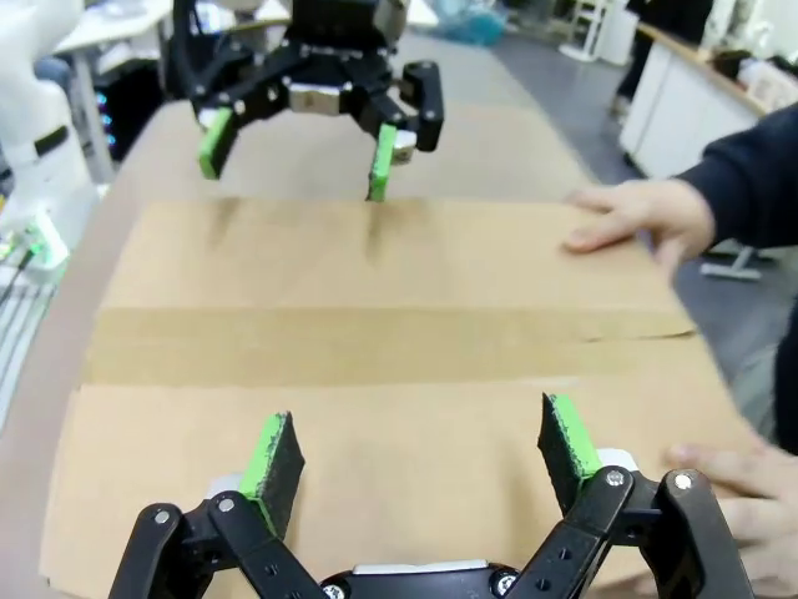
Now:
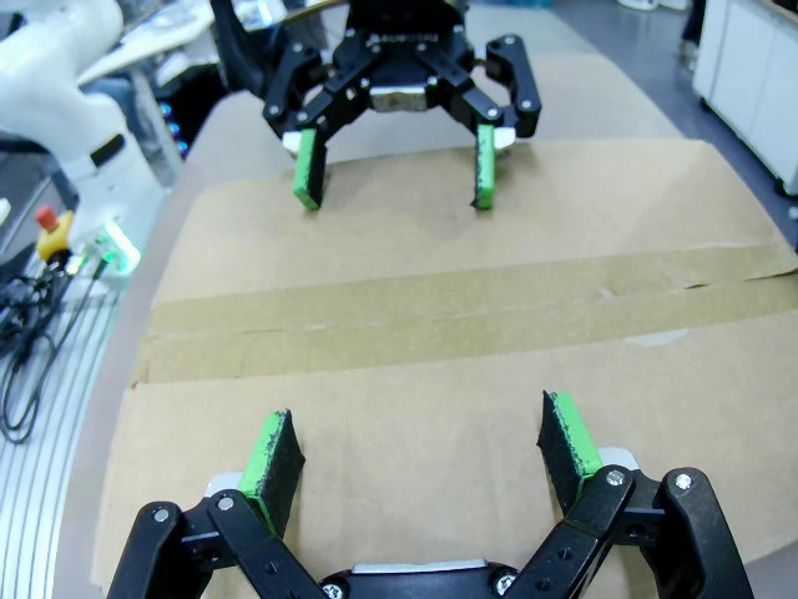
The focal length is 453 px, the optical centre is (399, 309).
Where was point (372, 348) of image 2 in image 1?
[307, 375]
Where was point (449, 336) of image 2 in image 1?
[374, 369]
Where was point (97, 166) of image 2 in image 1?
[39, 155]
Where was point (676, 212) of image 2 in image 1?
[580, 275]
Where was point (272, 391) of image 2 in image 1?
[216, 405]
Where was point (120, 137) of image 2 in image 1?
[64, 129]
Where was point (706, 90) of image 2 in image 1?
[632, 146]
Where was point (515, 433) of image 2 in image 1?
[428, 455]
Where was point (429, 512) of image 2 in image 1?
[355, 517]
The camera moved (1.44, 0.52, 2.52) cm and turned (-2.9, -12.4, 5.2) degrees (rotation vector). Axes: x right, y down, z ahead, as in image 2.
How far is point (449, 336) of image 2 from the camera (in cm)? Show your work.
Match in image 1: (374, 369)
Lens distortion: small
Without the rotation = (374, 369) rotated by (2.9, 12.4, -5.2) degrees = (477, 344)
Disparity in x = 477 − 449 = 28 px
Pixels from centre = 477 − 399 = 78 px
Depth = (focal length × move right − pixels from centre × move ahead) ÷ disparity = (453 × 1.44 − 78 × 2.52) ÷ 28 = (652.32 − 196.56) ÷ 28 = 455.76 ÷ 28 = 16.3 cm
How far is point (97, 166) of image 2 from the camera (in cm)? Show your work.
Match in image 1: (39, 155)
Lens distortion: too large to triangulate
Depth by eye ≈ 46.6 cm
